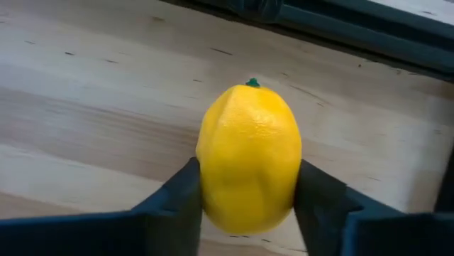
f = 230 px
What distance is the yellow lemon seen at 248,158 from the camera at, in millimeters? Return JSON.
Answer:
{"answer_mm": 85}
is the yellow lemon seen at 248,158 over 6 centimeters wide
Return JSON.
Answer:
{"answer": false}
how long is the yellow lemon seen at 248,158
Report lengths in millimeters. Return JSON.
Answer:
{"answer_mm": 60}
